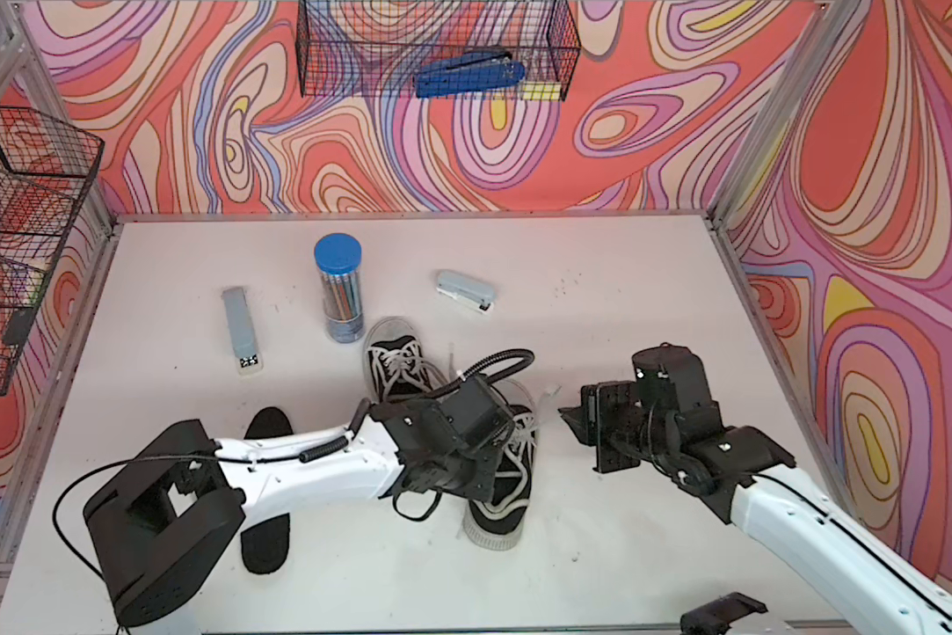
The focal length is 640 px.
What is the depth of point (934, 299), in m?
0.775
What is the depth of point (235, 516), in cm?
44.6
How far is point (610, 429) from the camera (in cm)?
72.6
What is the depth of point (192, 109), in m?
1.092
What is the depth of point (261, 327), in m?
1.069
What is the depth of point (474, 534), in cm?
82.2
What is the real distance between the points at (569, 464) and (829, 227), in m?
0.529
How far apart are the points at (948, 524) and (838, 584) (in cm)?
43.6
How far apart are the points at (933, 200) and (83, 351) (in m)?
1.204
